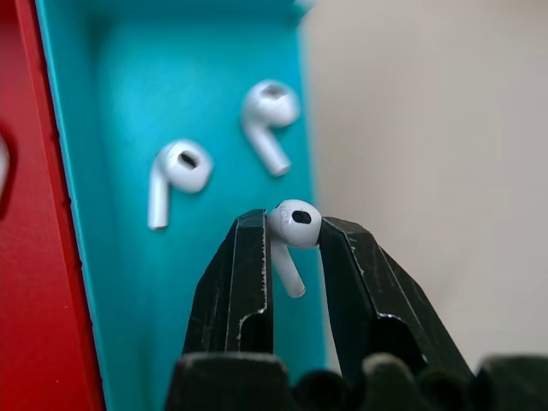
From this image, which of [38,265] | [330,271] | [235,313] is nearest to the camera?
[235,313]

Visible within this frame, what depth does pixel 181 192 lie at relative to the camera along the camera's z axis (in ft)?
0.377

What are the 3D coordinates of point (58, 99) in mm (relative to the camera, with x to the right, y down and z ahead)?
(-50, -25, 80)

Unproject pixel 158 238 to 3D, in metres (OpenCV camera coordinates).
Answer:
(-0.037, 0.011, 0.115)

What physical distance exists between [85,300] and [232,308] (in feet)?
0.183

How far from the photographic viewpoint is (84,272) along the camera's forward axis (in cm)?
8.7

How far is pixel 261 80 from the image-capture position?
4.59 inches

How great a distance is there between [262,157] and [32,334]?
0.306 feet

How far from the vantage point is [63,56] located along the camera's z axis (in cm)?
8.4

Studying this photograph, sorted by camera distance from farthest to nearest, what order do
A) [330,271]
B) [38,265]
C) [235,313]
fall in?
[38,265] → [330,271] → [235,313]

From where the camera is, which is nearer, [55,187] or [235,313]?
[235,313]

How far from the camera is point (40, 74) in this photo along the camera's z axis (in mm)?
81

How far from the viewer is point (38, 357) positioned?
10.8 centimetres

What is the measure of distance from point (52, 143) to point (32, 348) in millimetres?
69

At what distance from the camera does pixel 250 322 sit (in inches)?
2.31

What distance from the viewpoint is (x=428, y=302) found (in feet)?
0.213

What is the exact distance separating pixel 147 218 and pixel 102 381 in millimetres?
49

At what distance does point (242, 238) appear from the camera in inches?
3.05

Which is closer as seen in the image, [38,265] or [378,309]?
[378,309]

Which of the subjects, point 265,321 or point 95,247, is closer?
point 265,321

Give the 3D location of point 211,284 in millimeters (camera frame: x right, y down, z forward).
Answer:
(-11, 16, 68)

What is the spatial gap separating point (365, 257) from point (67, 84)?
0.083 meters
